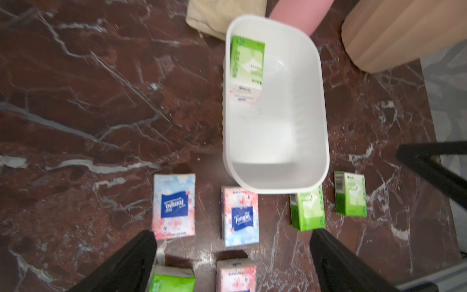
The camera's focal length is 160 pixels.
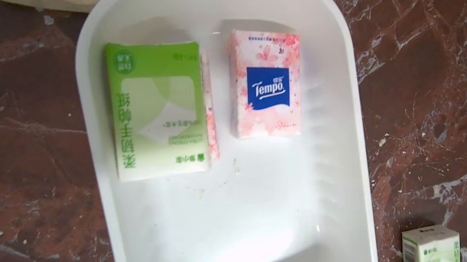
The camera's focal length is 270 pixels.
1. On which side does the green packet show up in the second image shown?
left
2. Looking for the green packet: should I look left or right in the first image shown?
right
